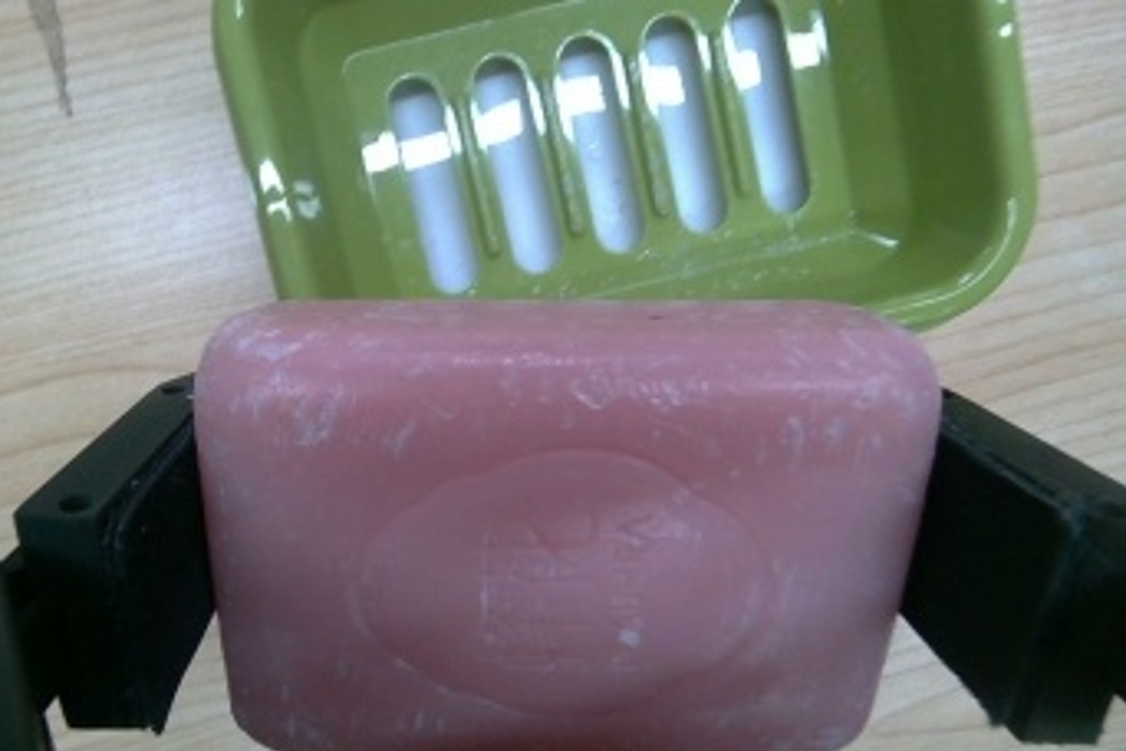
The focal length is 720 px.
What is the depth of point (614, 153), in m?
0.145
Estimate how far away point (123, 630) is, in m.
0.068
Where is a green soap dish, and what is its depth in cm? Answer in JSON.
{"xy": [508, 149], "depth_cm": 14.5}
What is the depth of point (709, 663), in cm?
7.9
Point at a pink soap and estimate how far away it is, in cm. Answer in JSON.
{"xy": [567, 502], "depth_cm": 7.4}
